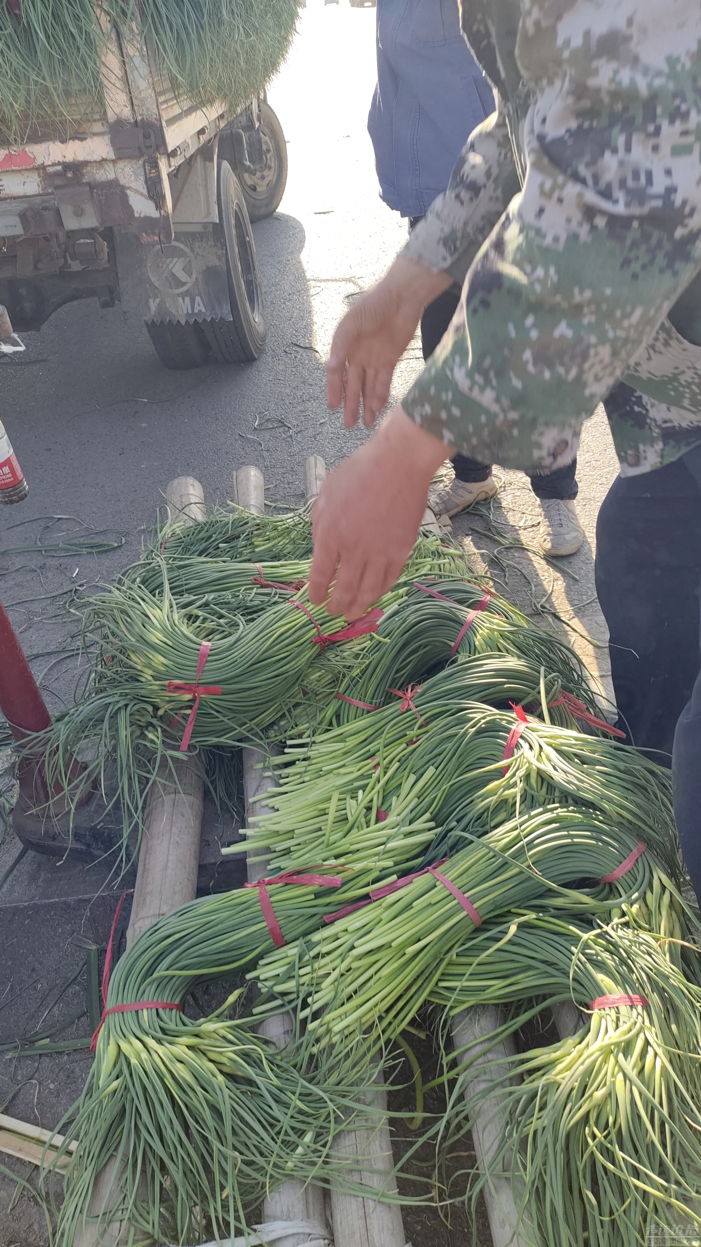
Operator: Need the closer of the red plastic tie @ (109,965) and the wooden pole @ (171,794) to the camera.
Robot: The red plastic tie
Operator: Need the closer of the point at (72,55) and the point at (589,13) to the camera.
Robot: The point at (589,13)
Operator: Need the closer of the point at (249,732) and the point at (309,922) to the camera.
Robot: The point at (309,922)
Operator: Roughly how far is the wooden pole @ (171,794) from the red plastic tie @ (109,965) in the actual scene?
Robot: 25 cm
